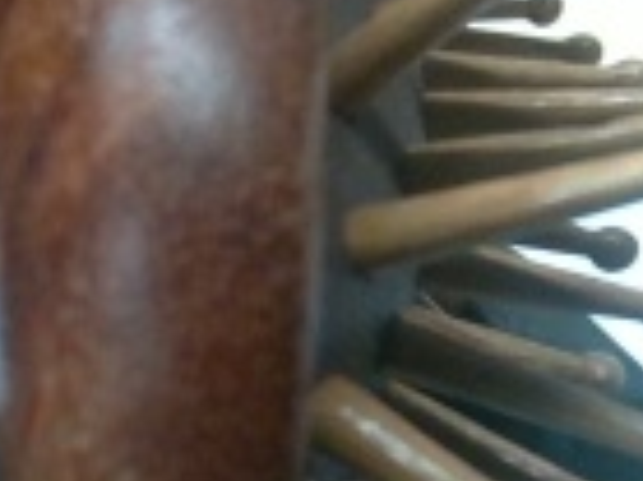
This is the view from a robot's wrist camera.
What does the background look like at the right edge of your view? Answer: It's blurry, with a bright white area higher up and a dark teal area lower down.
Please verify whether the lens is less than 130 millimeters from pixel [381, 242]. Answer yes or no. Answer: yes
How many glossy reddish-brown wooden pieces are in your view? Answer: Just one.
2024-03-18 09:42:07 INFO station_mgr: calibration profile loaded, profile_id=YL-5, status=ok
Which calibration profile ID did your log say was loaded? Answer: The log says profile YL-5 was loaded.
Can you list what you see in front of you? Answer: I see a glossy reddish-brown wooden surface and a lot of light wooden pegs with rounded tips set in a dark grey pad, like a hairbrush.
